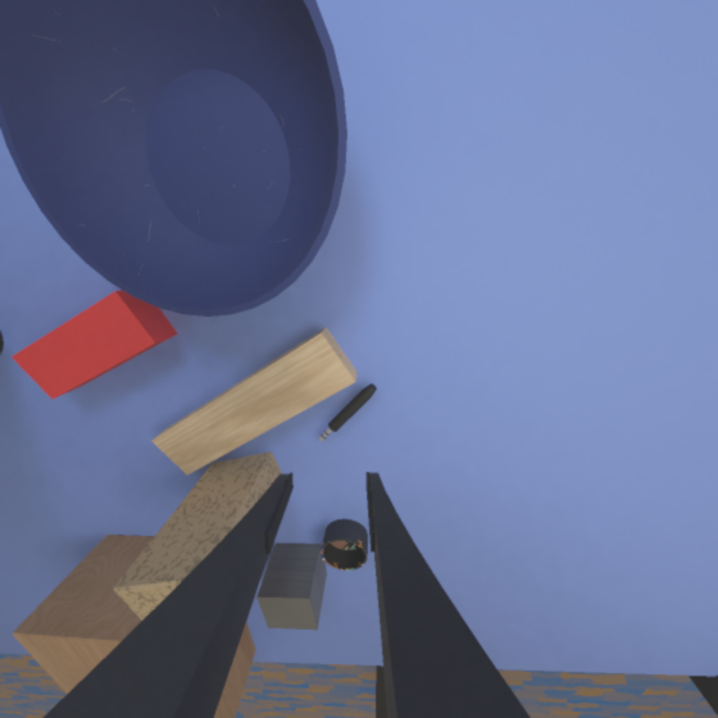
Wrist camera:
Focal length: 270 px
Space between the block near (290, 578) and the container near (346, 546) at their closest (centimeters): 0.8 cm
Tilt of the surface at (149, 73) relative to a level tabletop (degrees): 33 deg
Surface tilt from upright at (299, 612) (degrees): 90 deg
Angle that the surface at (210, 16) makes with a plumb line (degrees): 49 deg
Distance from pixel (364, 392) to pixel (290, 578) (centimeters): 15.6 cm
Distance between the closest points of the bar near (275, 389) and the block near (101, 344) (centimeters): 4.4 cm
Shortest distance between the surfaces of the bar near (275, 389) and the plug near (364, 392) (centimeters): 1.0 cm
